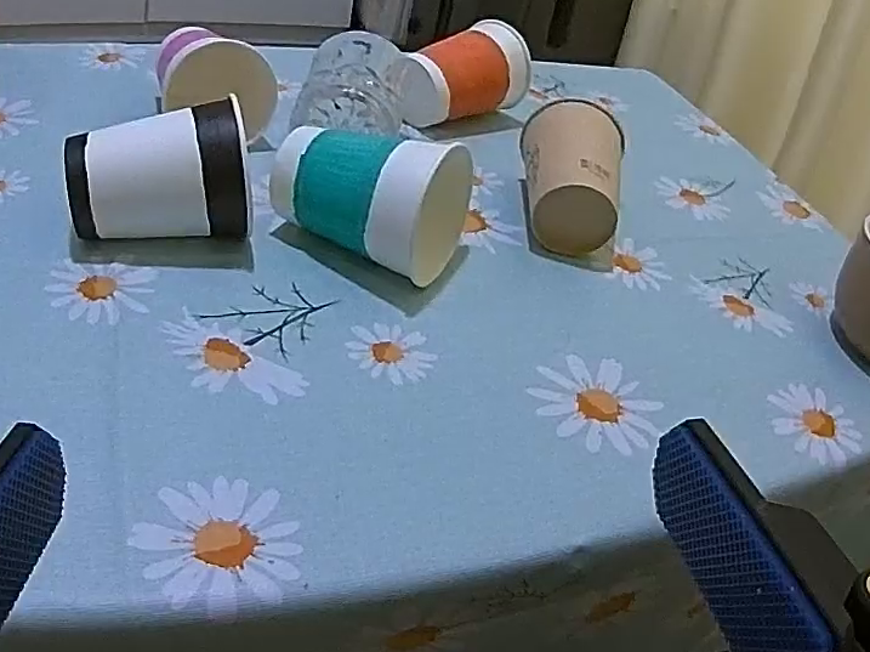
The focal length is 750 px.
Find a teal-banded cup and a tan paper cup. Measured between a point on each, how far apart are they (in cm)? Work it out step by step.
Teal-banded cup: at (376, 202), depth ≈ 36.5 cm
Tan paper cup: at (570, 175), depth ≈ 41.7 cm
Offset in the image plane ≈ 11.4 cm
Depth offset = 41.7 - 36.5 = 5.2 cm
Straight-line distance = sqrt(offset in the image plane^2 + depth offset^2) = sqrt(11.4^2 + 5.2^2) = 12.5 cm
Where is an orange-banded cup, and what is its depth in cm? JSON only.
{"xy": [468, 73], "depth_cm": 53.7}
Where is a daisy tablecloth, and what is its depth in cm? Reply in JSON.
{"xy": [238, 444], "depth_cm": 28.8}
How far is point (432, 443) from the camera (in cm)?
30.3
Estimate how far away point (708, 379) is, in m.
0.360
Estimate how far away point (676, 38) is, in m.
1.337
